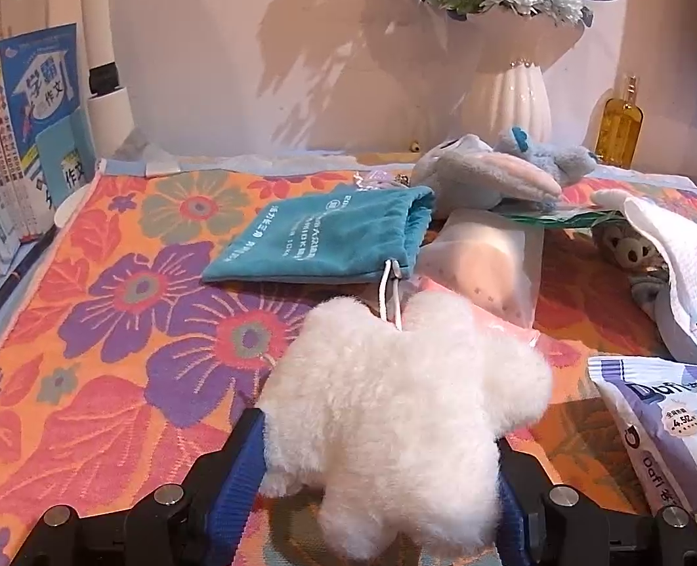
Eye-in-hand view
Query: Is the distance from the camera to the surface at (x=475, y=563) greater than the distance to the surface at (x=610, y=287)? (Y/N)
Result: N
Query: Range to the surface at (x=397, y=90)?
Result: Roughly 0.416 m from the viewpoint.
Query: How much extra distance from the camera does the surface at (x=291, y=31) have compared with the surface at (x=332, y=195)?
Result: Roughly 0.092 m.
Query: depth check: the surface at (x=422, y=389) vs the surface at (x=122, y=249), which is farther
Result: Looks like the surface at (x=122, y=249).
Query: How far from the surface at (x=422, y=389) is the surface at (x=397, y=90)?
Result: Approximately 0.404 m.
